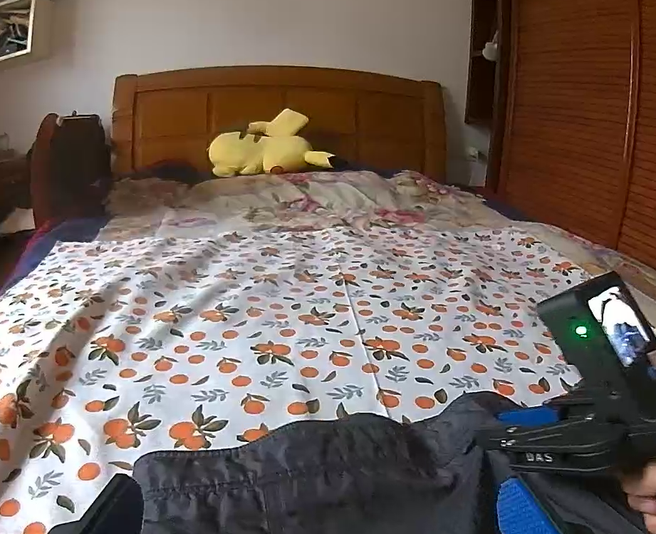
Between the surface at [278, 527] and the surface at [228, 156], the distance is 1.6 m.
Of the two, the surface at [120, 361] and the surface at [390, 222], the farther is the surface at [390, 222].
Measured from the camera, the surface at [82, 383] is 0.4 m away.
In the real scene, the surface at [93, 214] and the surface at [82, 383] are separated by 1.0 m, point to point.
